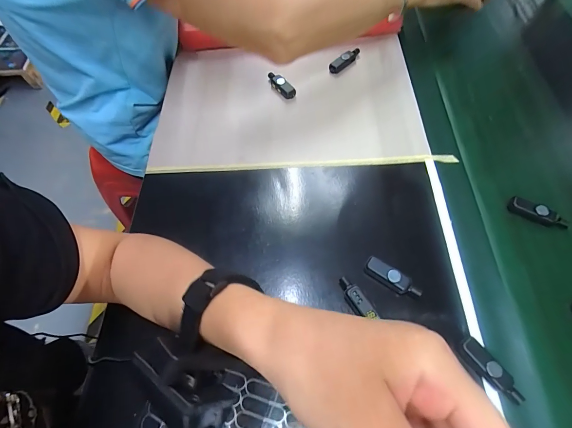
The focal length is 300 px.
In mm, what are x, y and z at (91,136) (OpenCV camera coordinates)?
(-360, -144, 554)

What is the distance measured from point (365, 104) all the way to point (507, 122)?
0.624ft

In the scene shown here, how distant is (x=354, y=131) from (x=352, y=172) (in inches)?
3.93

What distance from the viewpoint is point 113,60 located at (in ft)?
1.549

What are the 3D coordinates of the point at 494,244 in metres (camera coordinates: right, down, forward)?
(0.228, 0.033, 0.339)

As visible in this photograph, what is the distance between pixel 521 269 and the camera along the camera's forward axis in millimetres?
327

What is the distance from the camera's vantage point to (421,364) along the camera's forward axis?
11.4 cm

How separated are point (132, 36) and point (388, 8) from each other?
35.1 centimetres

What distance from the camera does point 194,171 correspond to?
1.307ft

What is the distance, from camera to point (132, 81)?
0.516m

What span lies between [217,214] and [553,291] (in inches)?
14.35

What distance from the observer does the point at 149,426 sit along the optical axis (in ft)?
0.852

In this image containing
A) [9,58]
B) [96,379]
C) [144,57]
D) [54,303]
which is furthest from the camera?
[9,58]

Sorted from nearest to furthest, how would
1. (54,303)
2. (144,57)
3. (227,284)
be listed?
(227,284) → (54,303) → (144,57)

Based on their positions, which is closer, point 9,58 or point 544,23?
point 544,23

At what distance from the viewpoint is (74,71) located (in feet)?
1.509

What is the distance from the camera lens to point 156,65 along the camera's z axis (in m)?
0.489

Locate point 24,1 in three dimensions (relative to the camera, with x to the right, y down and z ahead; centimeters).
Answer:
(-32.6, -26.5, 37.0)

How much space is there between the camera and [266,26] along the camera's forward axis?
0.340 m

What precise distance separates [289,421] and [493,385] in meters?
0.175

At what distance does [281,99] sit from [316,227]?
0.696 feet

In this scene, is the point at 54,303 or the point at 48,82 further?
the point at 48,82

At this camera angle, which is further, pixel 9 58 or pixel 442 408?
pixel 9 58
